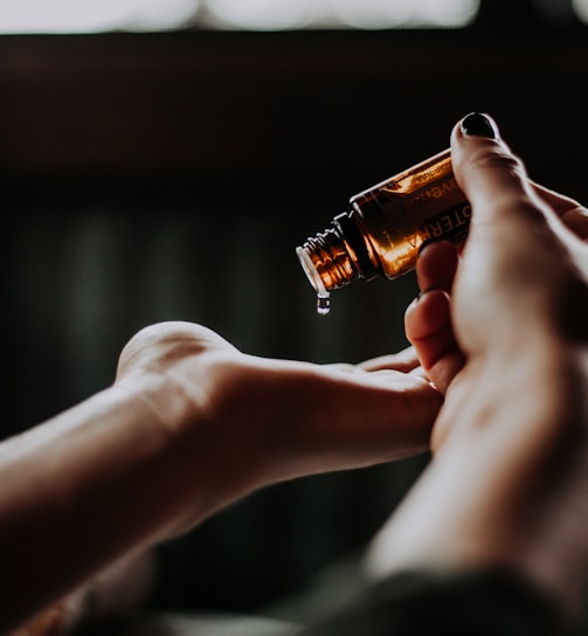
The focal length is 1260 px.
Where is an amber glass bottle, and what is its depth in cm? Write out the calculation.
Pixel: (387, 227)
Edge pixels: (308, 276), (455, 182)
Apparent span = √((455 - 308)² + (276 - 182)²) = 174 px
Actual span ≈ 4.9 cm
Distance = focal length · actual span / apparent span = 1260 · 4.9 / 174 = 35.5 cm
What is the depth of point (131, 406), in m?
0.332
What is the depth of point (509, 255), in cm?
30.8
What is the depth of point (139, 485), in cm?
31.5
